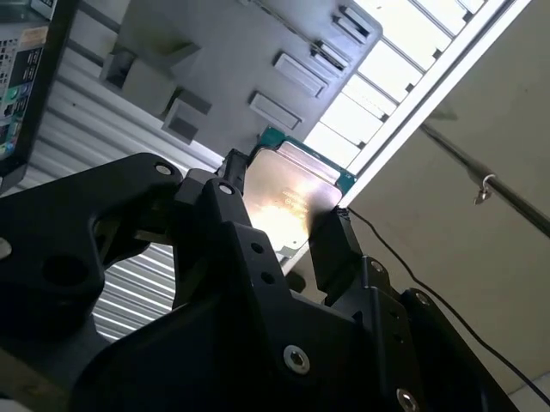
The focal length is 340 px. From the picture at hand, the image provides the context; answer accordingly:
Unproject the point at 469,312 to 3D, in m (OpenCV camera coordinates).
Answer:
(1.018, 0.562, 1.756)

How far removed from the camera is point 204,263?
91 millimetres

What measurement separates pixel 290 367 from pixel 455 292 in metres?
1.886

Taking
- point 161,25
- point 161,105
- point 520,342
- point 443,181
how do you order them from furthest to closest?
1. point 520,342
2. point 443,181
3. point 161,25
4. point 161,105

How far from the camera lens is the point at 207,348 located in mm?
66

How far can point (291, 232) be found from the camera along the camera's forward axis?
0.504 ft

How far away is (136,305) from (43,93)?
334 mm

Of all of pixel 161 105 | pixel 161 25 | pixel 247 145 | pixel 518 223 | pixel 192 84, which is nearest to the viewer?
pixel 161 105

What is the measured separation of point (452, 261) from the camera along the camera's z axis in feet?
5.107

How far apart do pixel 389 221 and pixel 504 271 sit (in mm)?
663

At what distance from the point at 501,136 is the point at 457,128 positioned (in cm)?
17.8

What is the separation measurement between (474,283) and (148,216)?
73.81 inches

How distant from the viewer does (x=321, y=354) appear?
0.223 ft

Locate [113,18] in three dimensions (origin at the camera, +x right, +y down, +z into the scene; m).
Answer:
(-0.157, -0.182, 0.328)

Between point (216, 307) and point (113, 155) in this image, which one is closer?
point (216, 307)

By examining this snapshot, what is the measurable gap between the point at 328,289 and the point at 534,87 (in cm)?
142.9

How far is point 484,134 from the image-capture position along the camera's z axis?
124.7 centimetres

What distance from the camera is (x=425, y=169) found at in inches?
51.59

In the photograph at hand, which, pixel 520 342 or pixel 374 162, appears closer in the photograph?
pixel 374 162

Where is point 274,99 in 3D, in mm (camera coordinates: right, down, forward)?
(0, -114, 363)

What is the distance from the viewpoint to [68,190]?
0.078m

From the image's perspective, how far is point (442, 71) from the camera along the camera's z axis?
35.8 cm

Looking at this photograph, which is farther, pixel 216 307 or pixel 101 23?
pixel 101 23
